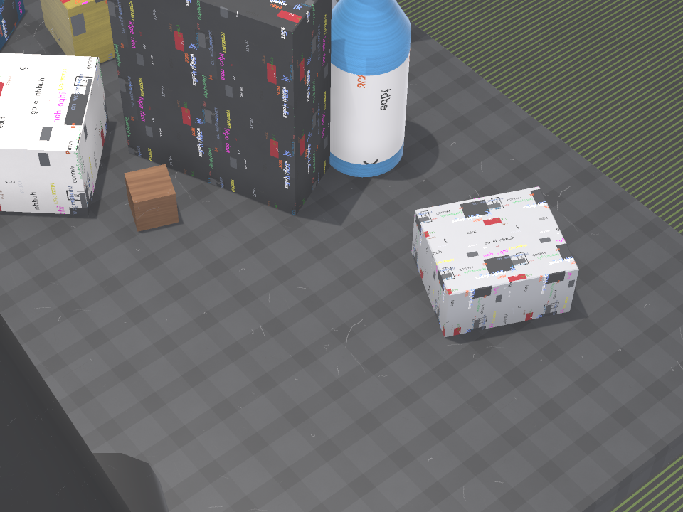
Operator: Farther one, the cube located at column 151, row 198 or point column 590, row 147?
Robot: point column 590, row 147
Operator: Range to point column 470, row 444 (inches)? Digits only.
Robot: 39.6
Operator: Quick one: point column 231, row 143 or point column 545, row 121, which is farther out from the camera?
Robot: point column 545, row 121
Operator: Camera distance of point column 273, row 129 (inches)? Digits only.
Robot: 42.4
Operator: What is the distance between the camera and the box located at column 493, row 261 (inches)? Digits only.
Robot: 41.2
Operator: In this picture, how far from the camera is point column 103, row 372 (inches)? Digits only.
Robot: 40.9
Operator: How far away does point column 240, row 69 sit from the point where this was shot (inches)? Digits only.
Robot: 41.2
Operator: How far is the box located at column 493, row 261 to the cube located at column 151, row 198 (inches)? Digits only.
Robot: 10.5
